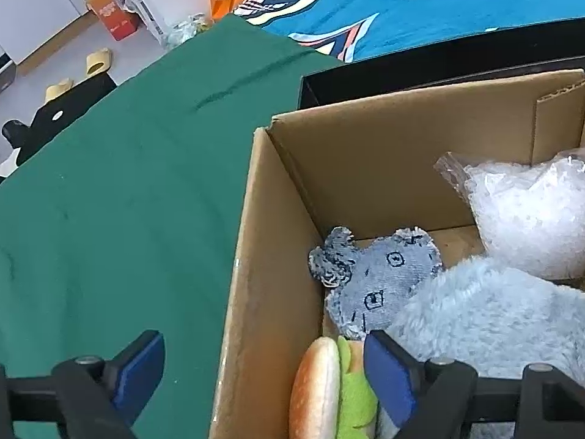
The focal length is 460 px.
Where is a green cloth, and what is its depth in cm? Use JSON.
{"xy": [109, 237], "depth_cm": 37.4}
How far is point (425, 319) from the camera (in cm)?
13.6
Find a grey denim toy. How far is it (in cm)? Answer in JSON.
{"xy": [370, 281], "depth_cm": 20.7}
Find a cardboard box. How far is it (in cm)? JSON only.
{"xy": [354, 163], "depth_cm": 20.5}
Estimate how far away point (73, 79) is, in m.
1.85
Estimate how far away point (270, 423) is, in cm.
14.8
